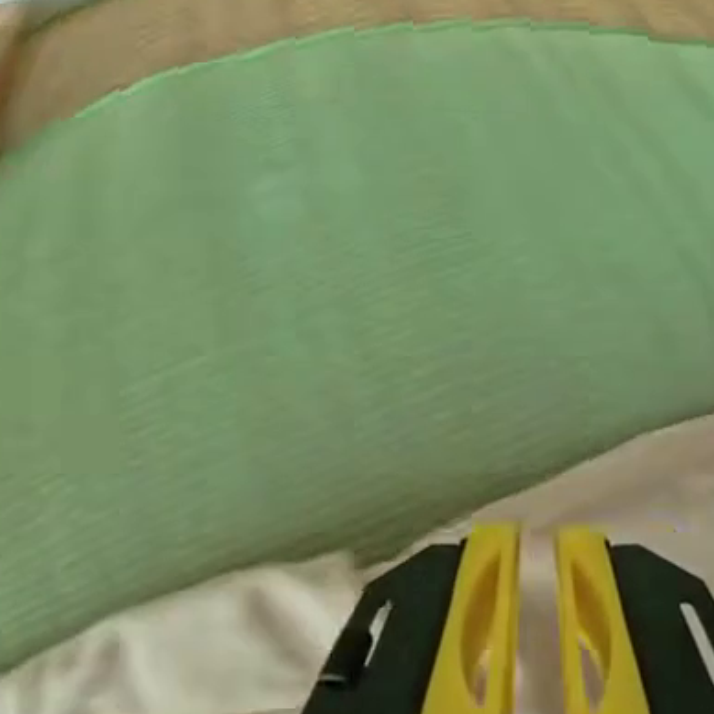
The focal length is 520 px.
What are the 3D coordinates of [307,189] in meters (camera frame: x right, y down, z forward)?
(-0.034, -0.103, 0.329)

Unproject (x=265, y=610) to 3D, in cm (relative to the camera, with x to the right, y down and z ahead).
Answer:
(-4.6, 10.6, 21.2)

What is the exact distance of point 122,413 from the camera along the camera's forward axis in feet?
0.892

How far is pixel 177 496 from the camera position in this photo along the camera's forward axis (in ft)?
0.814

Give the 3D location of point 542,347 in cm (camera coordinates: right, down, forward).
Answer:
(9.7, -0.8, 27.0)

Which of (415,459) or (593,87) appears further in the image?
(593,87)

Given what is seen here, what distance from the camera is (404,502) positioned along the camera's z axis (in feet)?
0.774

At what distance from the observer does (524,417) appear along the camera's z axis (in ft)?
0.824

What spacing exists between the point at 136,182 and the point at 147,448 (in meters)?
0.189

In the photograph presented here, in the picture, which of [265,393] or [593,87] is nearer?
[265,393]

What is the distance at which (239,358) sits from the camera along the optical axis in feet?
0.913

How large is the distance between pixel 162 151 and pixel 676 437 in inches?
14.87

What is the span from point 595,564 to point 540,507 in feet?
0.472

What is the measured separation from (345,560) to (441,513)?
0.163 ft

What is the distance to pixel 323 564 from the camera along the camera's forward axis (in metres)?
0.222

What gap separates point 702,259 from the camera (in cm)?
29.9

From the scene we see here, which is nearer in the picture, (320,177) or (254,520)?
(254,520)

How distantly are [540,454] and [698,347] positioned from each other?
0.127 meters

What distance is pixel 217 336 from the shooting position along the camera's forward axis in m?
0.286

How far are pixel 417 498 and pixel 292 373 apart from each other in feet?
0.296

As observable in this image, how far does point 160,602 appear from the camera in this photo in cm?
22.0
